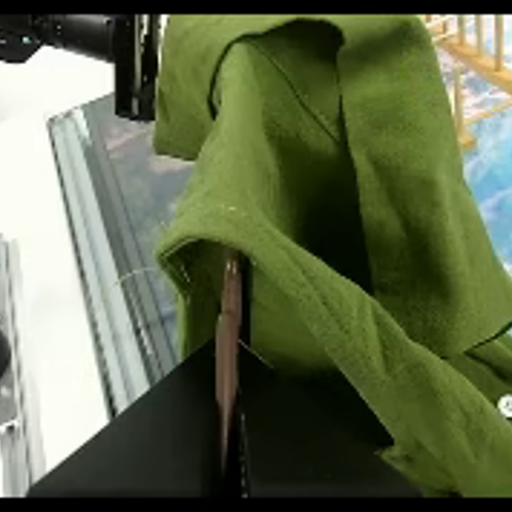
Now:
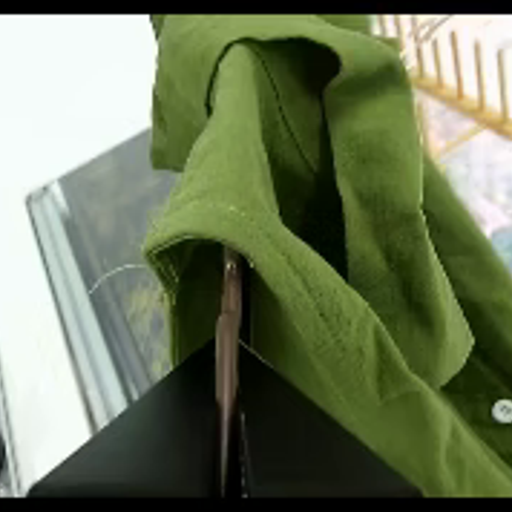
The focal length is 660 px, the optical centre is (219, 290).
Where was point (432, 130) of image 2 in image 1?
[466, 100]
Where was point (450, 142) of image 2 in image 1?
[482, 112]
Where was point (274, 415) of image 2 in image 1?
on the gripper
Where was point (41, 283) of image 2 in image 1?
[57, 204]
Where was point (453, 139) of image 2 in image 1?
[485, 109]
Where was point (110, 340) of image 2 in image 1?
[121, 266]
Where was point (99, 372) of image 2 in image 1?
[107, 294]
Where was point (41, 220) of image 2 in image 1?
[63, 143]
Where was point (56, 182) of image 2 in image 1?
[79, 108]
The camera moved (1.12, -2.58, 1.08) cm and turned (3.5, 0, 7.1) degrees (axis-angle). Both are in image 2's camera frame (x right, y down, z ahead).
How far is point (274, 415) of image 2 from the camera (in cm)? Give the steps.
Same point in image 1: it moves with the camera, so can't triangulate
Estimated depth ≈ 11.5 cm
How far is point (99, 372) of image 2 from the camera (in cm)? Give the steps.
Same point in image 1: (107, 294)
Lens distortion: small
With the camera's turn undone = (107, 294) rotated by (-3.5, 0, -7.1) degrees = (111, 348)
Parallax in y = 348 - 372 = -24 px
Pixels from centre = 348 - 290 = 58 px
Depth = (focal length × move down - pixels from centre × move ahead) / parallax = (660 × (-2.58) - 58 × 1.08) / (-24) = (-1702.8 - 62.64) / (-24) = -1765.44 / (-24) = 73.6 cm
